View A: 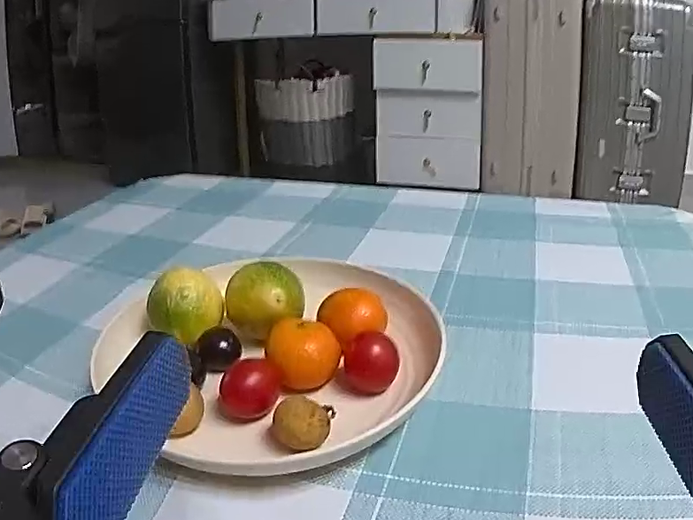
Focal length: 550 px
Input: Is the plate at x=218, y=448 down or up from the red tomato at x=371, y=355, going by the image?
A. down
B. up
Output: A
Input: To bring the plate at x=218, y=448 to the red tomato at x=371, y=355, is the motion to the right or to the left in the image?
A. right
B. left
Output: A
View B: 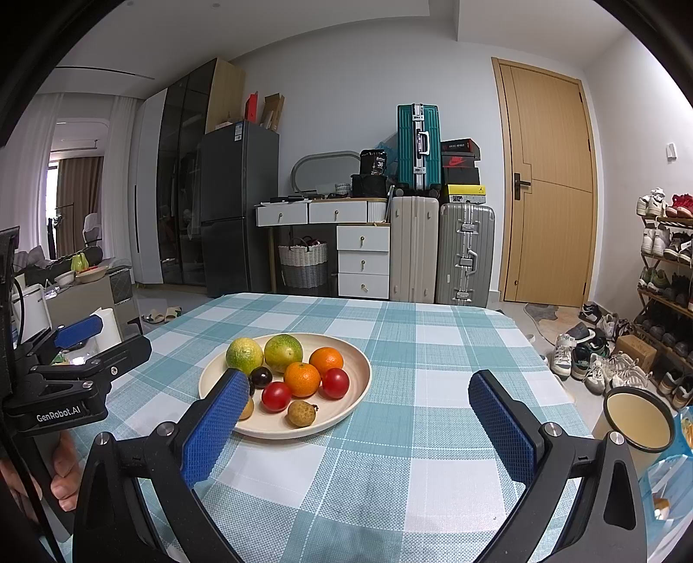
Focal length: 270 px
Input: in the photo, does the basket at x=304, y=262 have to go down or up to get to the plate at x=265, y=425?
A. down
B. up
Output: A
